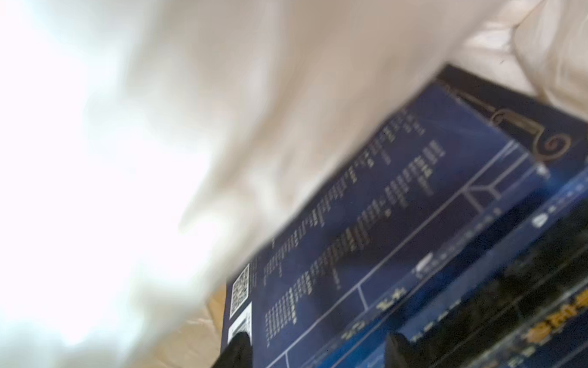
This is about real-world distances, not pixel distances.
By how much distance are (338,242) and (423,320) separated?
0.157 feet

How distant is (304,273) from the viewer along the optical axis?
151mm

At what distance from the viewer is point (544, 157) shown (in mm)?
94

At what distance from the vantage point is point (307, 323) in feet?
0.45

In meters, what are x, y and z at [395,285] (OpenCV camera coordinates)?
(0.040, 0.037, 0.110)

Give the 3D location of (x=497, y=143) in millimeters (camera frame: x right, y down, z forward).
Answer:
(73, -14, 98)

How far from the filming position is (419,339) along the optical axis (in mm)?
123

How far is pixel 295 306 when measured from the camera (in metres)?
0.15

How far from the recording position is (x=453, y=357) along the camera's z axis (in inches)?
4.62

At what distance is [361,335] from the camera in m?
0.12

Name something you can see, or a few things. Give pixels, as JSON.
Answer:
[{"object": "top book", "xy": [378, 201]}]

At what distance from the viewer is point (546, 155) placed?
9.4cm

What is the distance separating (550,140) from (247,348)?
0.12m

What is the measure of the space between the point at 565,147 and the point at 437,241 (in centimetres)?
5.2
